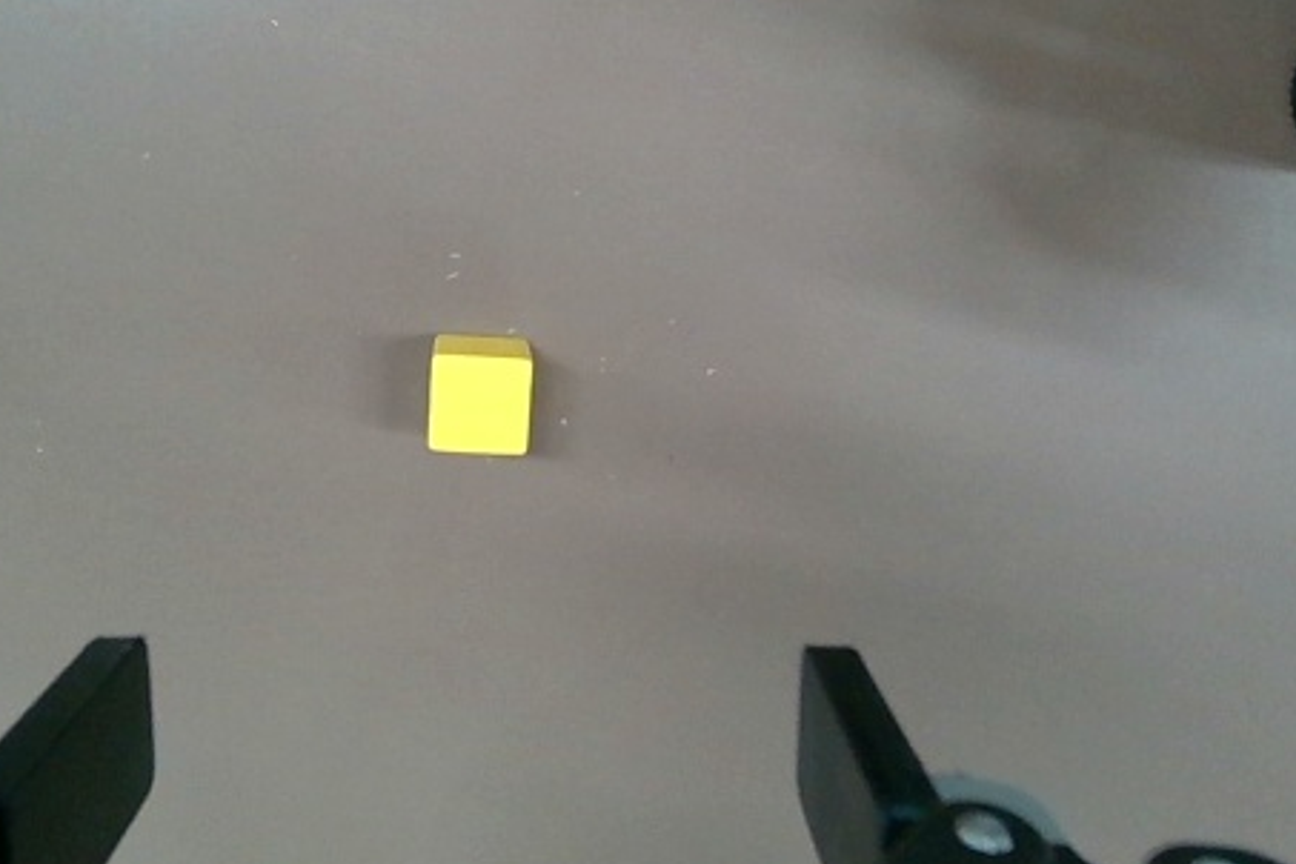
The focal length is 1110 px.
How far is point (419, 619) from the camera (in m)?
0.616
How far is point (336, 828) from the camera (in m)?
0.633
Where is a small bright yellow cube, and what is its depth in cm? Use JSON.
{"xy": [479, 373], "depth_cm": 54.7}
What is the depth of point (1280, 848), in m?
0.663
